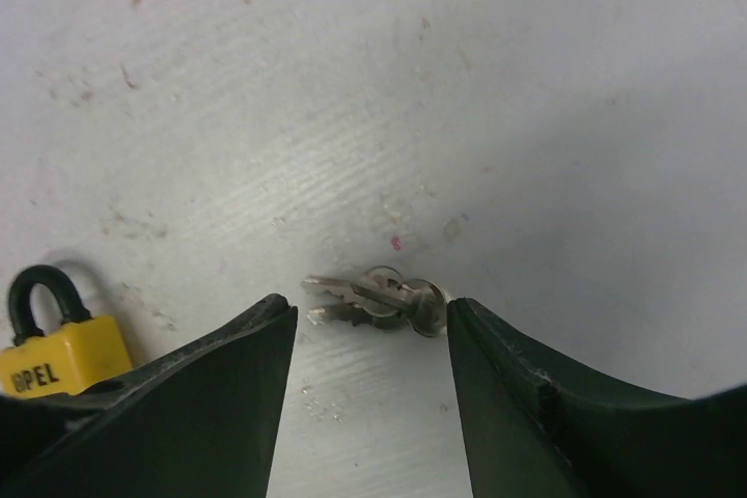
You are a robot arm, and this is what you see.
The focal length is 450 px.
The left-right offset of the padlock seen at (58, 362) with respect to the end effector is 11.2 centimeters left.
